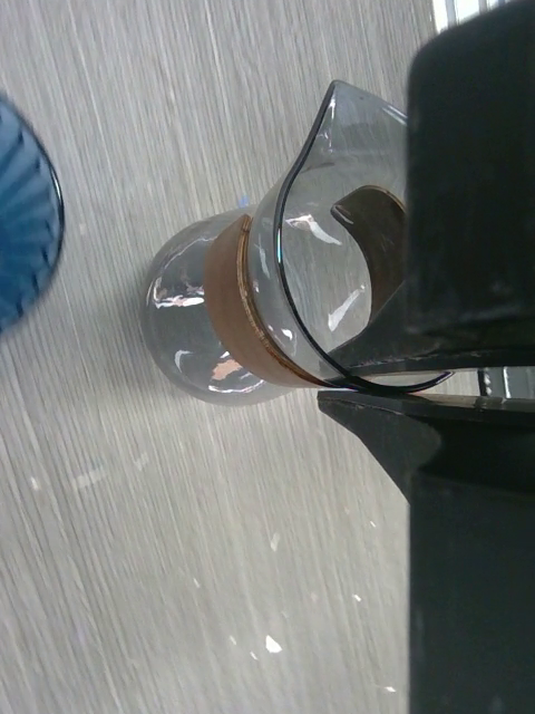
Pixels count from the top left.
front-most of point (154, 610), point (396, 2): point (154, 610)
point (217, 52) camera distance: 10.3 inches
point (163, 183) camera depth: 9.9 inches
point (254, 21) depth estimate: 10.6 inches
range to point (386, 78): 12.0 inches
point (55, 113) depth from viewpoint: 9.1 inches
